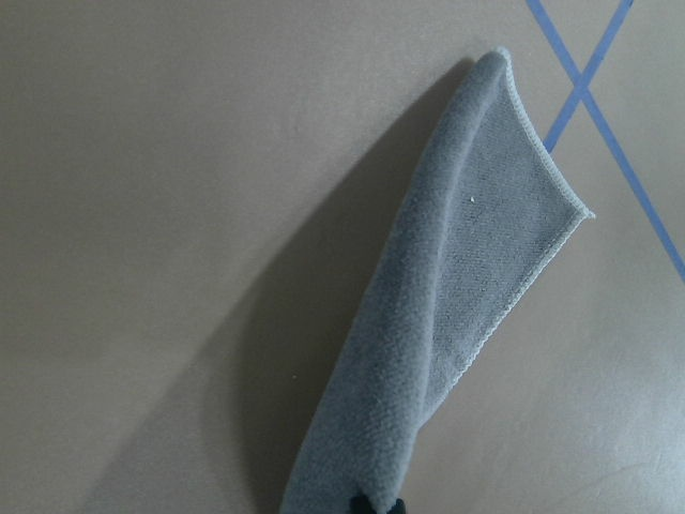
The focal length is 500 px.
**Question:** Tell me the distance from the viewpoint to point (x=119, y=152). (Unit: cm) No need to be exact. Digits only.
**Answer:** 18

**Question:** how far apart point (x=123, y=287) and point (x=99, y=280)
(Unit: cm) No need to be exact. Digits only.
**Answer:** 1

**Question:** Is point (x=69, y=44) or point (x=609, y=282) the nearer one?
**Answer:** point (x=69, y=44)

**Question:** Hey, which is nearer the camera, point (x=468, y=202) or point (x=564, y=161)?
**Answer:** point (x=468, y=202)

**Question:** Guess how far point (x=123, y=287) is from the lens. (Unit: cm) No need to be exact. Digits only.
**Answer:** 18

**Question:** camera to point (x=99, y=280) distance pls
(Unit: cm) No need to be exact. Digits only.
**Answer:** 18

